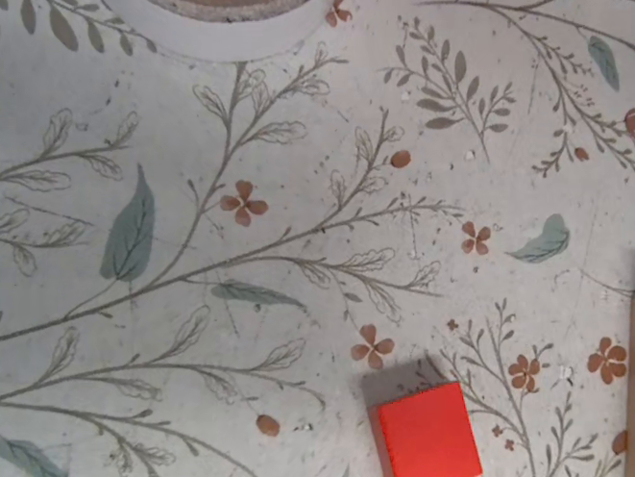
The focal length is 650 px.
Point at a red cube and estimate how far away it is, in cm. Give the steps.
Location: (426, 432)
Endpoints: (383, 454), (472, 431)
Span in the image = √((472 - 383)² + (454 - 431)²) = 92 px
True span ≈ 3.1 cm
Distance = focal length × true span / span in the image = 650 × 3.1 / 92 = 21.9 cm
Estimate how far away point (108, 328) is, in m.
0.20
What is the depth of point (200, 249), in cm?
21.1
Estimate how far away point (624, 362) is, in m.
0.25
